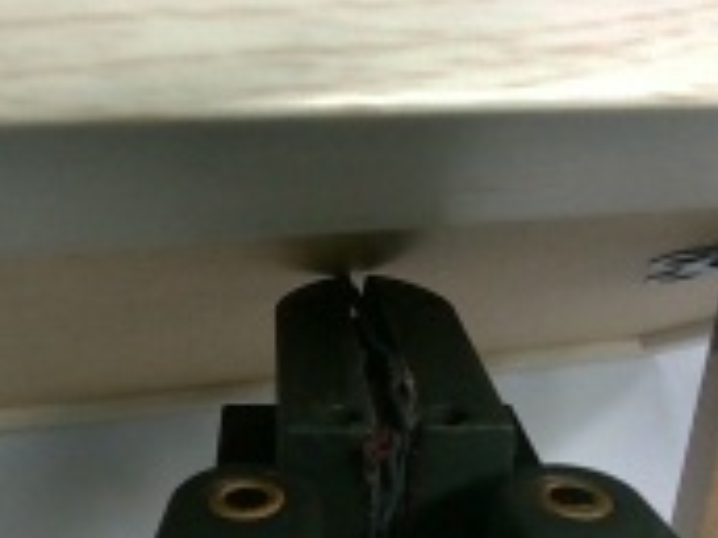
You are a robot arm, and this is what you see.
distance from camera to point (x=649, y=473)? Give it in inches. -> 10.3 inches, roughly.
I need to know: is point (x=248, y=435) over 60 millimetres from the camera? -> yes
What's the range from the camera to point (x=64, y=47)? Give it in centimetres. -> Roughly 4.8 centimetres from the viewpoint.
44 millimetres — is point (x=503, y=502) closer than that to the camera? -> no
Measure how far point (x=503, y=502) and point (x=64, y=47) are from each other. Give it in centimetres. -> It's about 4.9 centimetres.
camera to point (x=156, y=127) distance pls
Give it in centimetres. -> It's 5.0 centimetres away.
